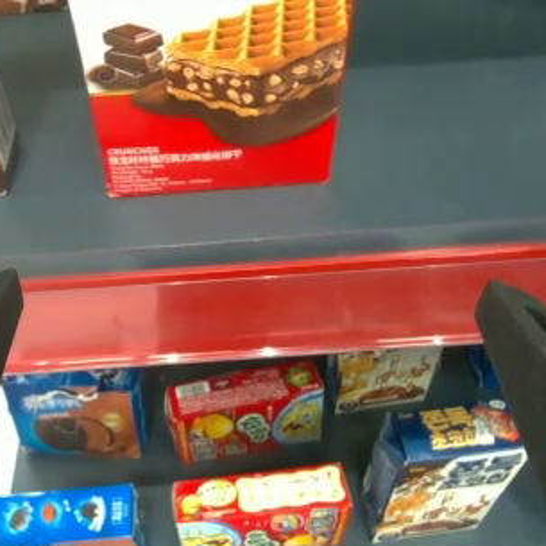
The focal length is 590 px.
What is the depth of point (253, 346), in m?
0.236
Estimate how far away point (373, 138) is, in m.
0.276
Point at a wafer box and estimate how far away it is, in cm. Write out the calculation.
Position in the image: (212, 74)
Endpoints: (92, 98), (339, 98)
Size in pixels = 339 - 92 = 247 px
True size ≈ 9.7 cm
Depth = focal length × true size / size in pixels = 590 × 9.7 / 247 = 23.2 cm
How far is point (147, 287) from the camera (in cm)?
22.5
